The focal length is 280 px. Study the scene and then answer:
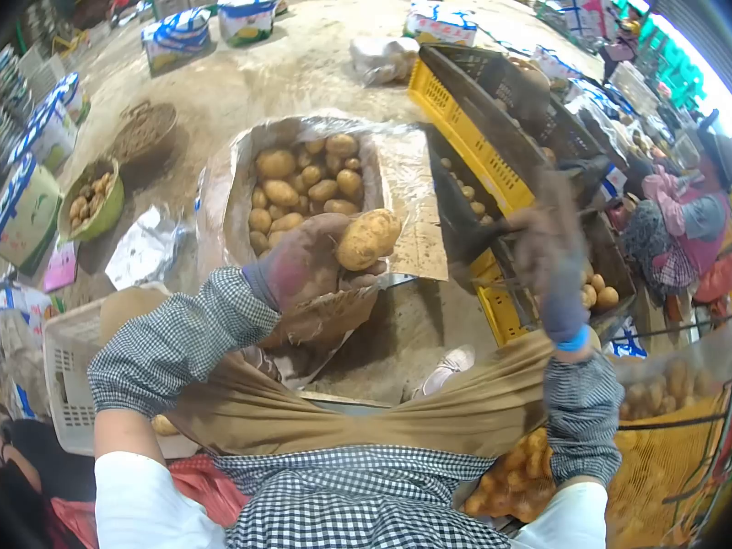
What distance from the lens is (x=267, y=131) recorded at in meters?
0.682

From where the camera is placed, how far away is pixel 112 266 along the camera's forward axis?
70.3cm

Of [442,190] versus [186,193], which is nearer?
[442,190]

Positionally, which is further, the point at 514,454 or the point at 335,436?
the point at 514,454

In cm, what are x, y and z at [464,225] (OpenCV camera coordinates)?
(25.8, -12.7, 69.9)

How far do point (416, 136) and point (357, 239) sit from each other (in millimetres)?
553

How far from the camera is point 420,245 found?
2.001 feet

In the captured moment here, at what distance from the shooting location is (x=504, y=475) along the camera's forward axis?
0.524m

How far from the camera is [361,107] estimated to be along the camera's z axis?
3.576 feet

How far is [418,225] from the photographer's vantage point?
2.095 ft

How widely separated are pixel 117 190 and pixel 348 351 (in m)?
1.083

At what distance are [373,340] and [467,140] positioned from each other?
0.647 m

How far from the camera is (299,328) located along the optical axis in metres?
0.560

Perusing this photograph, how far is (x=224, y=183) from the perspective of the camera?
23.03 inches

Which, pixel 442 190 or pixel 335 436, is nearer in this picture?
pixel 335 436

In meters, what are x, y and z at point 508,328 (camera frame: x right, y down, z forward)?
(0.433, 0.165, 0.769)

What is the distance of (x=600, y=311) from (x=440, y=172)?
31.65 inches

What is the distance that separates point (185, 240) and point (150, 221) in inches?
6.34

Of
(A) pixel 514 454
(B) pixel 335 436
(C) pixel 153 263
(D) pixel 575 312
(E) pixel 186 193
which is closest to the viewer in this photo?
(D) pixel 575 312

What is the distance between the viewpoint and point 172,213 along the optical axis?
815 mm

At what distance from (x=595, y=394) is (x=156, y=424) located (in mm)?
926

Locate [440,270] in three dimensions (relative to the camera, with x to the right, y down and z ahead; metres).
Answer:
(0.160, -0.009, 0.595)

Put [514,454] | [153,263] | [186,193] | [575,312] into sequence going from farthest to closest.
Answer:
[186,193] > [153,263] > [514,454] > [575,312]
